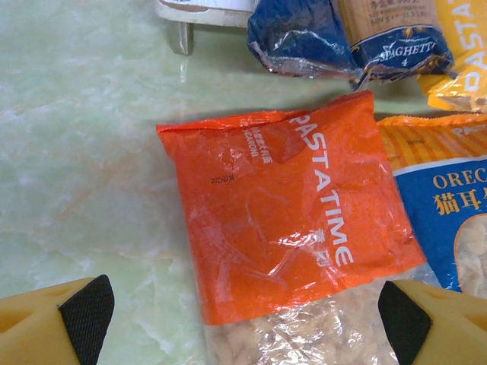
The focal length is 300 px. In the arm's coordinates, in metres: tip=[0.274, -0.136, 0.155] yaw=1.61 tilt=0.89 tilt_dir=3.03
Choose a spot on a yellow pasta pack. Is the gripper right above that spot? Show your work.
Yellow pasta pack: at (462, 17)
Where the gripper would land: (216, 285)
Error right in the picture ~ 0.173 m
Error up in the picture ~ 0.197 m
Picture right, in the arm's axes = (cos(yaw), sin(yaw)) = (cos(1.61), sin(1.61)) = (-0.039, 0.999)
Picture up, in the arm's axes = (-sin(yaw), cos(yaw)) = (-0.999, -0.039)
Move = error right * picture right + error up * picture up = 0.173 * (-0.039, 0.999) + 0.197 * (-0.999, -0.039) = (-0.204, 0.165) m
Target = tip + move = (0.274, -0.136) + (-0.204, 0.165) = (0.070, 0.029) m
Length of the move = sqrt((-0.204)**2 + 0.165**2) = 0.262 m
Lined up (within 0.02 m)? 0.262 >= 0.02, so no
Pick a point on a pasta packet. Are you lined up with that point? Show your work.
Pasta packet: at (298, 223)
Where the gripper would land: (216, 285)
Error right in the picture ~ 0.052 m
Error up in the picture ~ 0.040 m
Picture right, in the arm's axes = (cos(yaw), sin(yaw)) = (cos(1.61), sin(1.61)) = (-0.039, 0.999)
Picture up, in the arm's axes = (-sin(yaw), cos(yaw)) = (-0.999, -0.039)
Move = error right * picture right + error up * picture up = 0.052 * (-0.039, 0.999) + 0.040 * (-0.999, -0.039) = (-0.042, 0.050) m
Target = tip + move = (0.274, -0.136) + (-0.042, 0.050) = (0.232, -0.086) m
Length of the move = sqrt((-0.042)**2 + 0.050**2) = 0.065 m
Lined up (within 0.02 m)? 0.065 >= 0.02, so no
